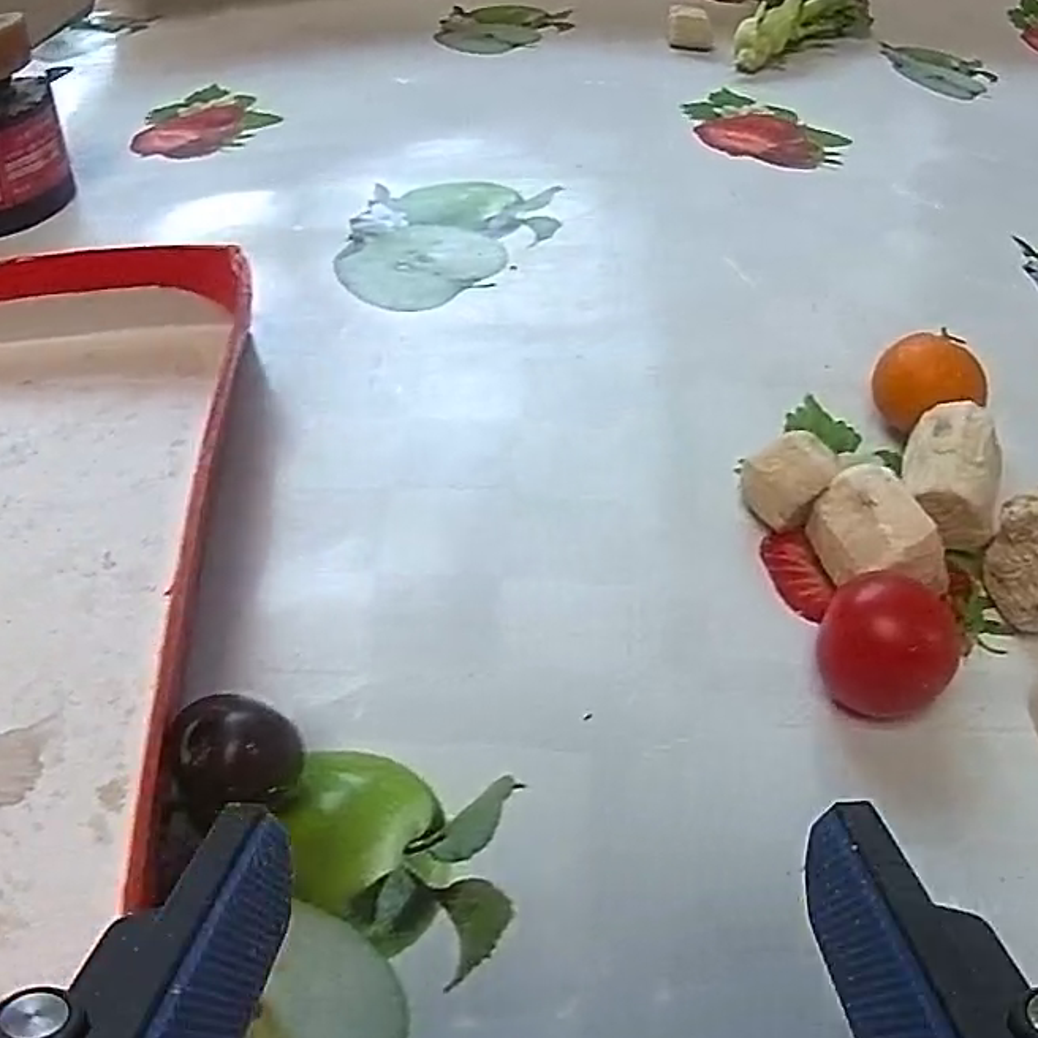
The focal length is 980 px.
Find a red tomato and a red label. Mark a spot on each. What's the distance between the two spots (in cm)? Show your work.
Red tomato: pixel (890, 646), depth ≈ 19.5 cm
Red label: pixel (19, 160), depth ≈ 33.8 cm
Difference across the image ≈ 34.4 cm
Depth difference = 33.8 - 19.5 = 14.3 cm
Total distance = √(difference across the image² + depth difference²) = √(34.4² + 14.3²) = 37.3 cm
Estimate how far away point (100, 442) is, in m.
0.262
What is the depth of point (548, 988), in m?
0.172
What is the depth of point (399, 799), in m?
0.198
